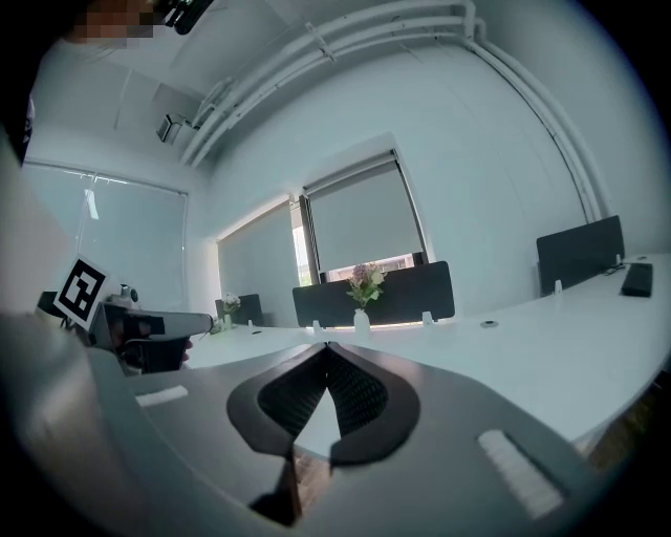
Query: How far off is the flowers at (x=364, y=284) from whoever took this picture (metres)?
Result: 0.573 m or so.
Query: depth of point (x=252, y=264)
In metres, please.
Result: Somewhere near 1.359 m.
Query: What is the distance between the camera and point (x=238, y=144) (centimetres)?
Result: The depth is 142.2 cm.
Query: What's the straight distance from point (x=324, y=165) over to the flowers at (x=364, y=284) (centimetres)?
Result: Close to 83.4 cm.
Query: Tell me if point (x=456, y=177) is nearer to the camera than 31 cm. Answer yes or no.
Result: no
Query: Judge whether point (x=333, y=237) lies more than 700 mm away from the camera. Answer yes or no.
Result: yes
